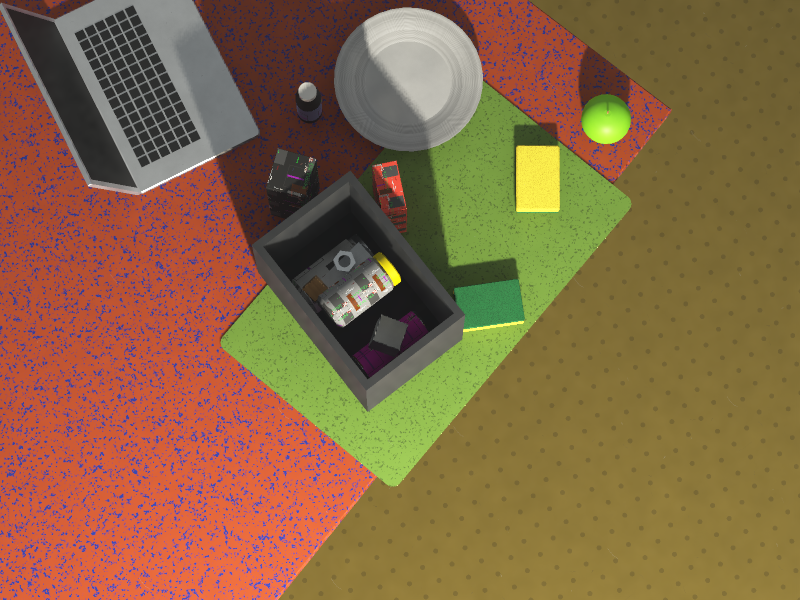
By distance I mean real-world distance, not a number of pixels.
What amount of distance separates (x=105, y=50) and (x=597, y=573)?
1486mm

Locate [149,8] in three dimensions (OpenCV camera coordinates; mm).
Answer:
(-428, -498, 4875)

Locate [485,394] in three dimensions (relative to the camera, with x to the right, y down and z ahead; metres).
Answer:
(0.169, 0.187, 5.638)

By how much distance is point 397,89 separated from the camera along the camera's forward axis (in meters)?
4.853

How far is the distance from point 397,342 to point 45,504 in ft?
2.113

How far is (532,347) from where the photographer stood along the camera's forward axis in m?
5.656

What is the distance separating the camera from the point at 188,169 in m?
4.821

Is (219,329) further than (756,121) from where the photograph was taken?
No

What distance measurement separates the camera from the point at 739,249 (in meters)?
5.695

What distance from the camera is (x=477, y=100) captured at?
4.828 metres

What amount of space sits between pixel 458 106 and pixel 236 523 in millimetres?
798

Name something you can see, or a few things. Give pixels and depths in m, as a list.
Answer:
- box (291, 183): 4.623 m
- laptop (134, 89): 4.846 m

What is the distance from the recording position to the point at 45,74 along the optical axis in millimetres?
4683

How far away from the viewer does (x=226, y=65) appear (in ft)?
15.935

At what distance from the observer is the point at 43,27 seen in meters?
4.796

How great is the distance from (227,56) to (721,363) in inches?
52.33

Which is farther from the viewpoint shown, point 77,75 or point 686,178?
point 686,178
